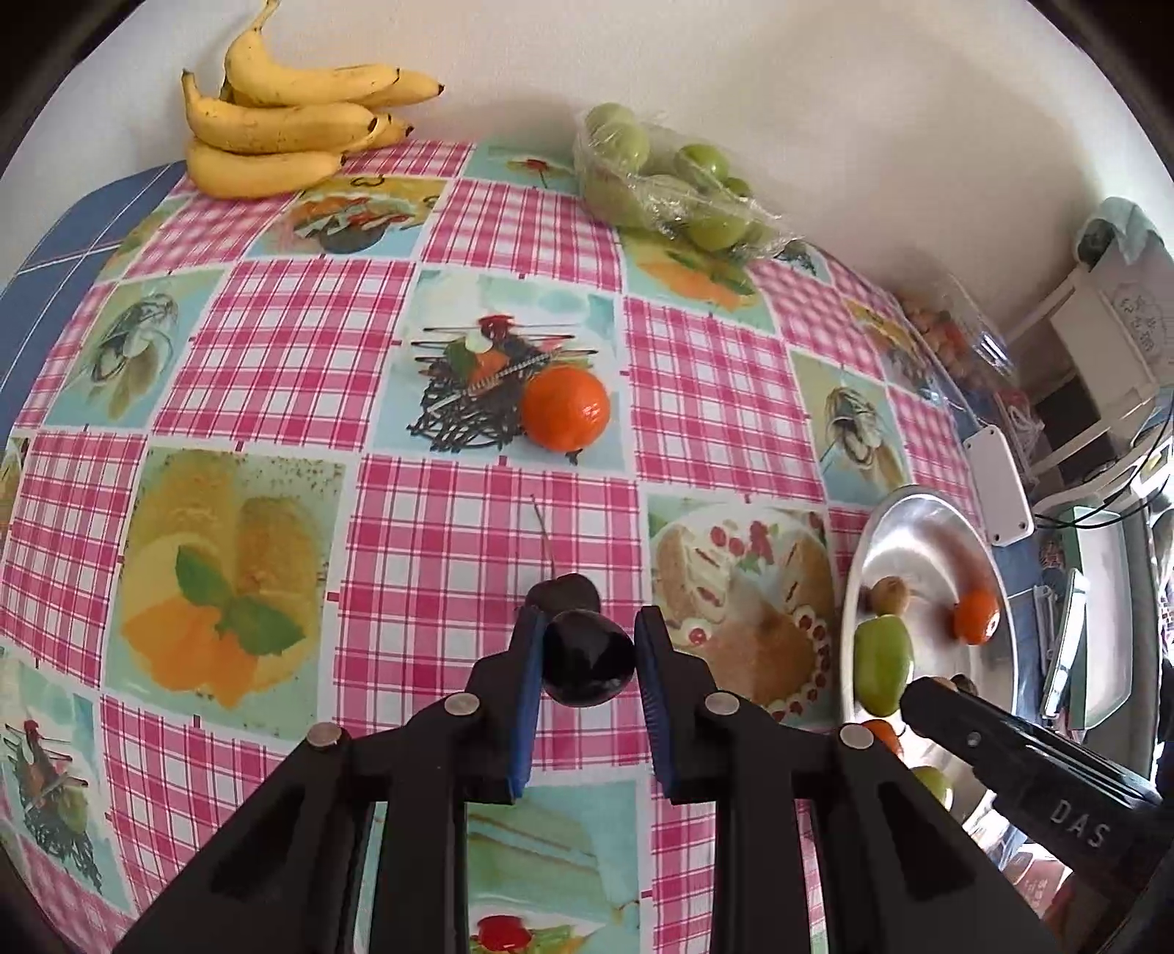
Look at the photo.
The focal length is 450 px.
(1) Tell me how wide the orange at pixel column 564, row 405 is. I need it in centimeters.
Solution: ~3.7 cm
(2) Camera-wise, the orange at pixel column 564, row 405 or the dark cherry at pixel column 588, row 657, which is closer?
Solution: The dark cherry
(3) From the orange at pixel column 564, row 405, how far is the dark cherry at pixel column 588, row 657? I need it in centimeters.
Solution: ~10.2 cm
